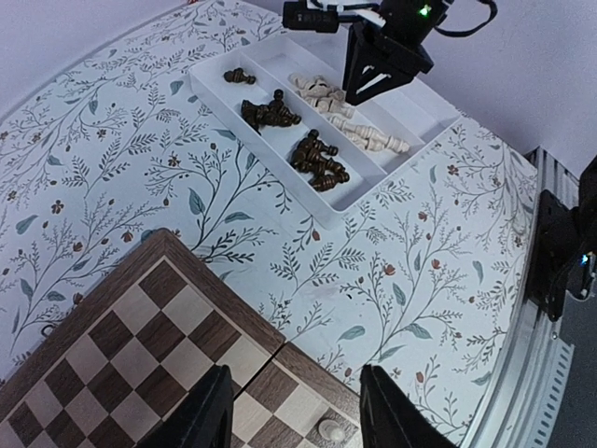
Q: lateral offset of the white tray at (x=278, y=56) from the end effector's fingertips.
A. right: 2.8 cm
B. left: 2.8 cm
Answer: B. left: 2.8 cm
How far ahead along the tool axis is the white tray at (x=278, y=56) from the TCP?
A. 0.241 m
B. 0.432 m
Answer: B. 0.432 m
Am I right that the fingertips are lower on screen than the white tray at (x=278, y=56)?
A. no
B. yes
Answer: B. yes
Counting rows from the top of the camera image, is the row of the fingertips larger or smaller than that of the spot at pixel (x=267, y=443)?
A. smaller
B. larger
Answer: A. smaller
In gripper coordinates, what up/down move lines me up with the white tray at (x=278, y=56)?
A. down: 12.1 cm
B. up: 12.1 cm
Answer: B. up: 12.1 cm
